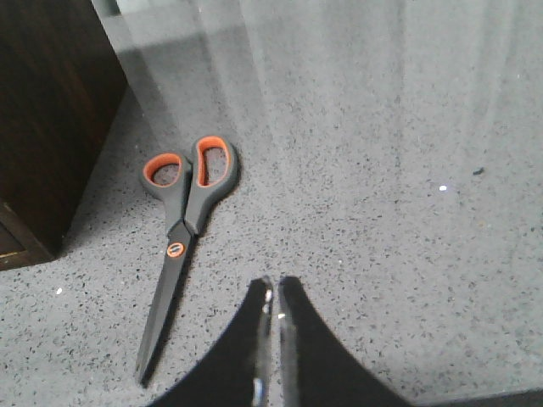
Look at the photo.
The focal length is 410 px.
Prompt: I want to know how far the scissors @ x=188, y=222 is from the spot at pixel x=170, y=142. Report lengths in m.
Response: 0.121

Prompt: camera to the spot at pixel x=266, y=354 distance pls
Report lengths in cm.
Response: 7.6

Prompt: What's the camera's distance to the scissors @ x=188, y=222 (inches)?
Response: 11.0

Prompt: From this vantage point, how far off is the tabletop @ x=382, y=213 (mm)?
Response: 264

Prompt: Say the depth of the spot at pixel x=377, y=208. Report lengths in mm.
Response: 268

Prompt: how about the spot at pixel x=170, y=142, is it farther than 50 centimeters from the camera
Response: No.

